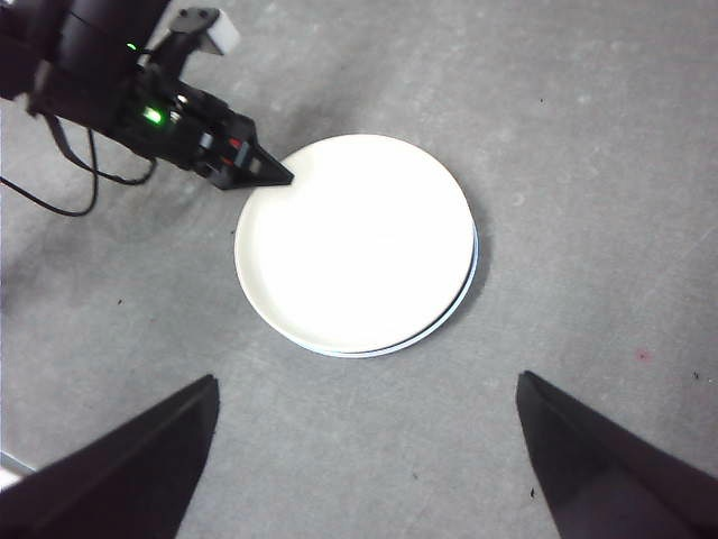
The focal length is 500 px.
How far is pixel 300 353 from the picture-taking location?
1.398 feet

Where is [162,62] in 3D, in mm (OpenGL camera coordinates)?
(-151, 151, -373)

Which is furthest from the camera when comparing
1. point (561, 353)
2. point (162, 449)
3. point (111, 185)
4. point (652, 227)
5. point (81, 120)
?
point (111, 185)

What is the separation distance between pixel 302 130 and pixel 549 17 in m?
0.31

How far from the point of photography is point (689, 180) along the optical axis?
0.45 meters

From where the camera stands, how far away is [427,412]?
1.272 ft

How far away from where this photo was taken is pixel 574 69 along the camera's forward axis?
1.736ft

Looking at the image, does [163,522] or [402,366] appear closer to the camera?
[163,522]

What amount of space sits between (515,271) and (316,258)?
0.17 meters

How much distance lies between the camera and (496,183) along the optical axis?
0.48m

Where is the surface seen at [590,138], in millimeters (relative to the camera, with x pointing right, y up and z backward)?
(212, 123, -485)

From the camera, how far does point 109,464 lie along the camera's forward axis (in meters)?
0.08

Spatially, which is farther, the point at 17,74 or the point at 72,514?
the point at 17,74

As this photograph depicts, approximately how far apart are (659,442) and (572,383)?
66 mm

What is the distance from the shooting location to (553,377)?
1.264ft

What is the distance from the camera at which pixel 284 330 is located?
410 mm

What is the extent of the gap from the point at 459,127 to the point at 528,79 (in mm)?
94

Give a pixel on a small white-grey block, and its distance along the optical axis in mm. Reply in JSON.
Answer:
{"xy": [211, 32], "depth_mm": 372}
